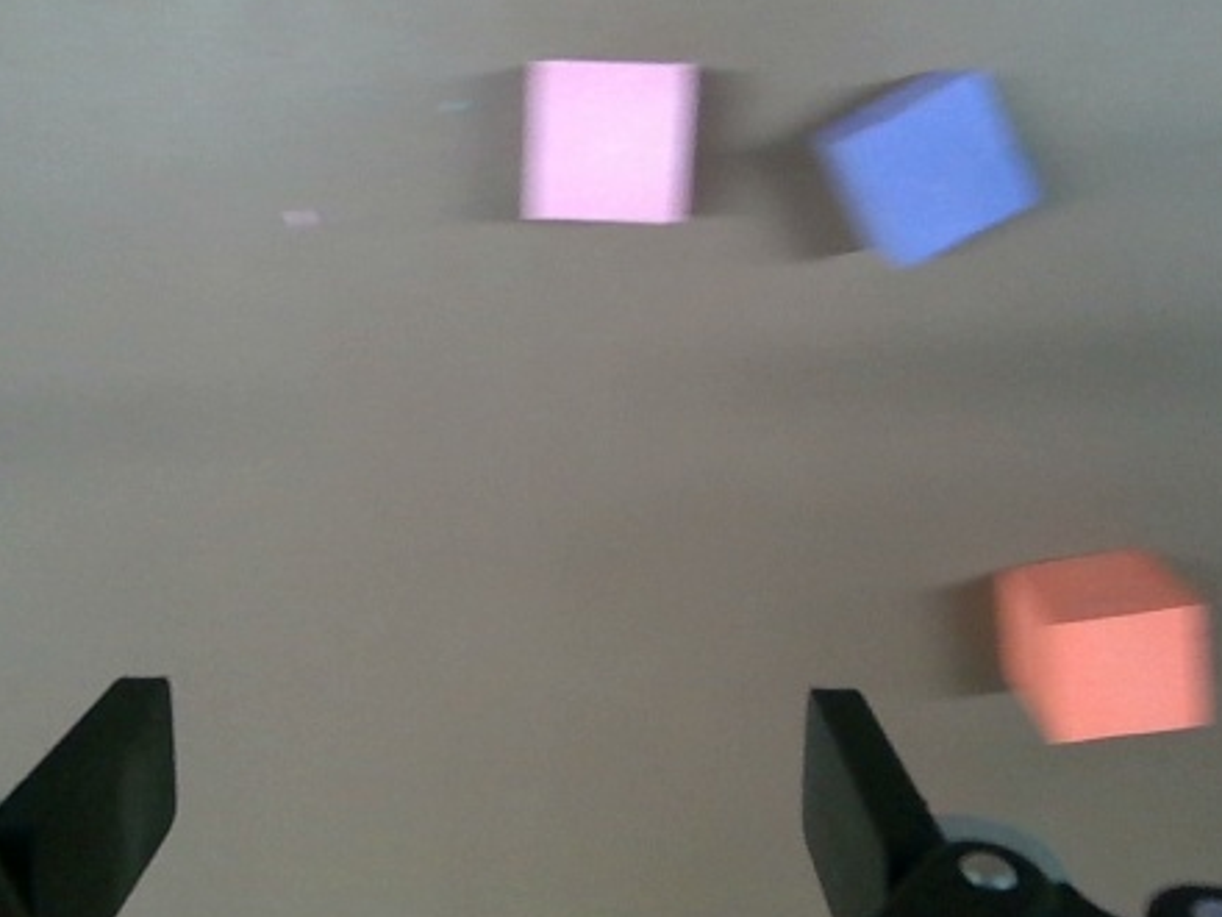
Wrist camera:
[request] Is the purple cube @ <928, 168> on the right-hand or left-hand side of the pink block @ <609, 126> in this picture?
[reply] Right
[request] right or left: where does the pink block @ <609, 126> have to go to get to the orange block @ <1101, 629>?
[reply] Right
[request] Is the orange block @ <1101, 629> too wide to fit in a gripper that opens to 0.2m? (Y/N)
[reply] N
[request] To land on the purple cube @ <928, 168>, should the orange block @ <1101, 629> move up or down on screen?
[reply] Up
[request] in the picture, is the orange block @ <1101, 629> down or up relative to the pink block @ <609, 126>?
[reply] Down
